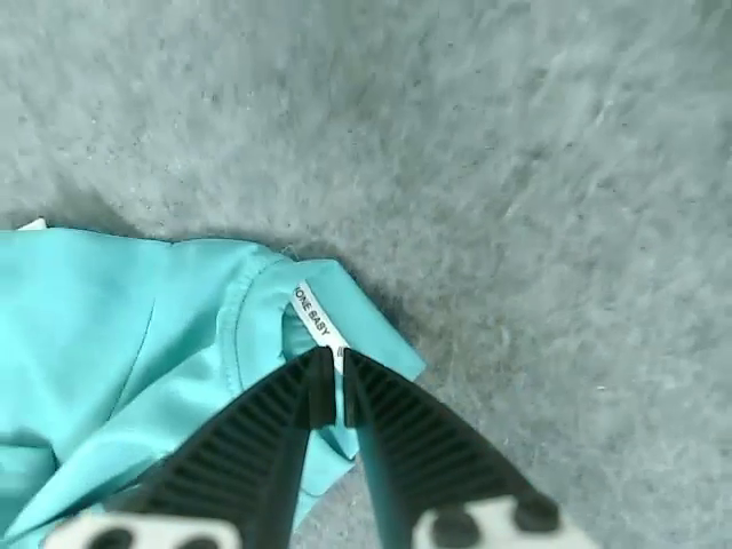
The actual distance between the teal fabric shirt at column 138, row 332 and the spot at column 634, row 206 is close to 21.4 centimeters.
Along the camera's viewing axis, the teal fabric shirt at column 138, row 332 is 22.3 centimeters out.
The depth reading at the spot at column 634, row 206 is 21.2 centimeters.
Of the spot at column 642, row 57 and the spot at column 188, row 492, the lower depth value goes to the spot at column 188, row 492.
